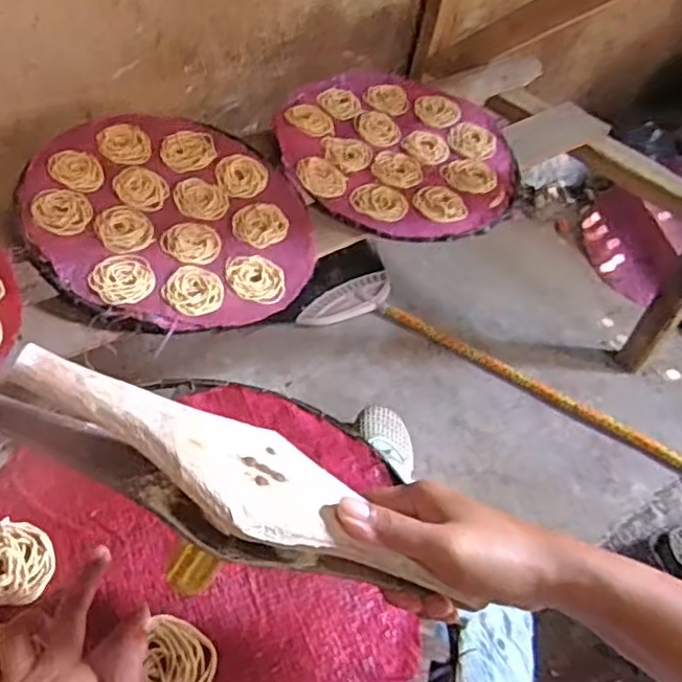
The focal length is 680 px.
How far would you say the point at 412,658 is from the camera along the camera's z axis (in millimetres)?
492

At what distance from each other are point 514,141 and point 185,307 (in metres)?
0.718

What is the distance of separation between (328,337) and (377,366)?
4.01 inches

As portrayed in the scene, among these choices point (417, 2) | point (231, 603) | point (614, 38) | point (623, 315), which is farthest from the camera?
point (614, 38)

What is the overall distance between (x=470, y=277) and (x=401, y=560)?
3.452 ft

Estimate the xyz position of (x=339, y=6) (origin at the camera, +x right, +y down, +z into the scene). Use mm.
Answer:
(-5, -577, 1169)

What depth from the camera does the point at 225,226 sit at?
84.1 centimetres

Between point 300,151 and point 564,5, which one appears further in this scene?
point 564,5

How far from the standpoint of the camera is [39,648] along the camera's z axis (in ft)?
1.327

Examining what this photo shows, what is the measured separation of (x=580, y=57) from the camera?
5.345ft

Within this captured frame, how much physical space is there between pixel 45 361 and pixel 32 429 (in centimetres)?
5.0

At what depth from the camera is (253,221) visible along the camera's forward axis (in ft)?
2.790

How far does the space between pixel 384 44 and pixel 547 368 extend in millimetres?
667

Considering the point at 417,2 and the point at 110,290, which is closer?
the point at 110,290

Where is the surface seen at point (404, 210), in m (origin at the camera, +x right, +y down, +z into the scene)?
(0.081, -0.175, 0.924)

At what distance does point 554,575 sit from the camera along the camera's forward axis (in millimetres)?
380

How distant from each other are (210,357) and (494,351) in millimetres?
497

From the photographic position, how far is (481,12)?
1394mm

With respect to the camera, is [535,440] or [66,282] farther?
[535,440]

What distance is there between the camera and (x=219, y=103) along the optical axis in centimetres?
115.1

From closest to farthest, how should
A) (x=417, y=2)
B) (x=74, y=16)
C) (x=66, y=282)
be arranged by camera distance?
(x=66, y=282), (x=74, y=16), (x=417, y=2)

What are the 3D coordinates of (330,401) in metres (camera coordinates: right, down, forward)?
(-0.022, 0.099, 1.146)

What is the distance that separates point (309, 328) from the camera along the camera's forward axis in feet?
4.045
